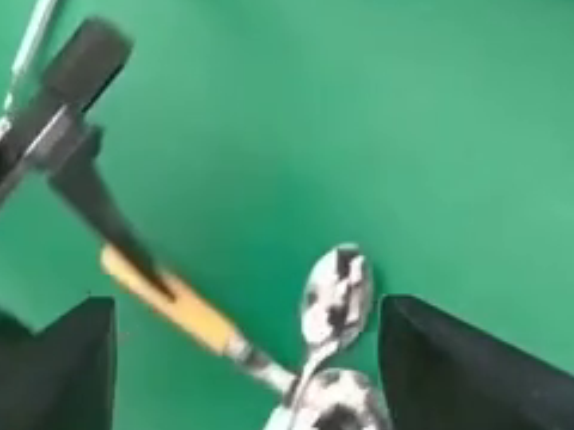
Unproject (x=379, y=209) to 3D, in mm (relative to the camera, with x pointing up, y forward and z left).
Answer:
(3, 325, -36)

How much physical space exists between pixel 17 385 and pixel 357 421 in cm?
22.9

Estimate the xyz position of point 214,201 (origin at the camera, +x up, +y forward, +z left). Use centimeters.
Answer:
(0.6, 36.9, 3.6)

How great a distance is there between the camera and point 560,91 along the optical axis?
0.991 feet

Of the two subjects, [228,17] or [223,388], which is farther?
[228,17]

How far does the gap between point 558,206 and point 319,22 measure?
0.462 ft

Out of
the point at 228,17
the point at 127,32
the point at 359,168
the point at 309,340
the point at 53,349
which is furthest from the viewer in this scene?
the point at 127,32

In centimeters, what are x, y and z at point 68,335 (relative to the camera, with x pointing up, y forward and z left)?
(-1.4, 8.8, 2.5)

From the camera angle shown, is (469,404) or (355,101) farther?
(355,101)

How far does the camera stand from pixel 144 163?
40.0 centimetres

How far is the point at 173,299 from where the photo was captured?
329 mm

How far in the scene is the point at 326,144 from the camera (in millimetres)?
348

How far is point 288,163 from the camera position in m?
0.354

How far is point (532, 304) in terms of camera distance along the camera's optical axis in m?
0.286

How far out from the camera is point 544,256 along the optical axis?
0.289 m

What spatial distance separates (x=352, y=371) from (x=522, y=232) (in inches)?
3.15

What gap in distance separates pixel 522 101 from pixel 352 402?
0.130 metres

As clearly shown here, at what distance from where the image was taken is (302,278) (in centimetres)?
33.4

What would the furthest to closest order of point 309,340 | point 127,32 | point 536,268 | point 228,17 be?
1. point 127,32
2. point 228,17
3. point 309,340
4. point 536,268

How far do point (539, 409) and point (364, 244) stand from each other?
9.81 inches

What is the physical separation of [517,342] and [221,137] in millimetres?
167

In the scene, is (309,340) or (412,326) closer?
(412,326)

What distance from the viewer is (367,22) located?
354 millimetres
